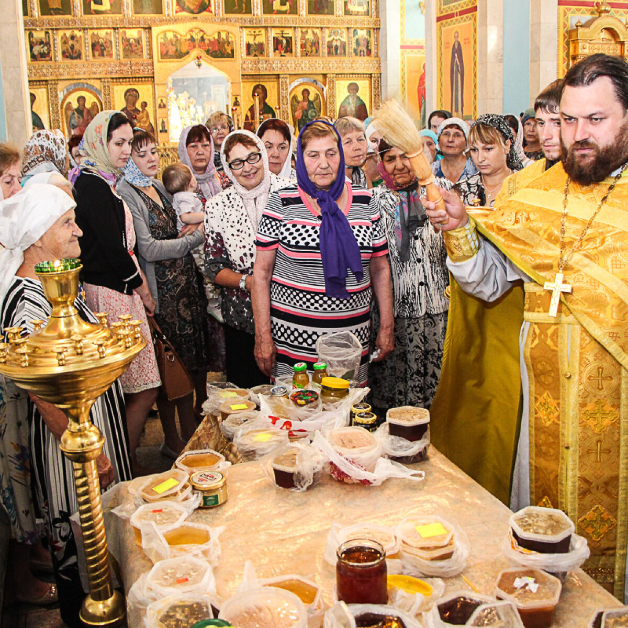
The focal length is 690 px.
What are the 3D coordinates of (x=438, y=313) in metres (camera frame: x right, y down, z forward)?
(0.67, 0.00, 3.68)

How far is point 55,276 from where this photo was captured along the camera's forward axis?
59.8 inches

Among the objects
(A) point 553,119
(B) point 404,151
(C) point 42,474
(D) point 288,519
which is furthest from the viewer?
(A) point 553,119

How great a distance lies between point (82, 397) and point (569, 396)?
1.51 metres

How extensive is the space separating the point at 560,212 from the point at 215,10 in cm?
1464

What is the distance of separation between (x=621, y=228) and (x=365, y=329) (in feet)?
4.35

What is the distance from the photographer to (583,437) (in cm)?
222

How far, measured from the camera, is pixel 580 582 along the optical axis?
148 cm

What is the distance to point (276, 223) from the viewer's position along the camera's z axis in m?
3.14

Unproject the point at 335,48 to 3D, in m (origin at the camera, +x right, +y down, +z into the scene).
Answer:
(0.51, -6.18, 15.98)

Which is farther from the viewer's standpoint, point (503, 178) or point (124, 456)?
point (503, 178)

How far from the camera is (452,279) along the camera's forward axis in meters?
2.64

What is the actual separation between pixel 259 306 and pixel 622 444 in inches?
66.1

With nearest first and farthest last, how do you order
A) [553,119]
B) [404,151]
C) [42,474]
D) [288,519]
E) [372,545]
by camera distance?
1. [372,545]
2. [288,519]
3. [404,151]
4. [42,474]
5. [553,119]

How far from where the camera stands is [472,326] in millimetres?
2727

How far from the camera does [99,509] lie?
1628 millimetres

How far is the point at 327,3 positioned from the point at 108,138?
1375 cm

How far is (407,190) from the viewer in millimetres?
3654

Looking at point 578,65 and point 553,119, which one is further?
point 553,119

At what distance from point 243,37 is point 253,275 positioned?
13.6 m

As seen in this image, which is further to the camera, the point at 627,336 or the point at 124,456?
the point at 124,456

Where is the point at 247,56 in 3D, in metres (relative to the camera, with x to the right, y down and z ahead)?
(-1.50, -5.81, 15.49)

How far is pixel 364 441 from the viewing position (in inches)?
78.1
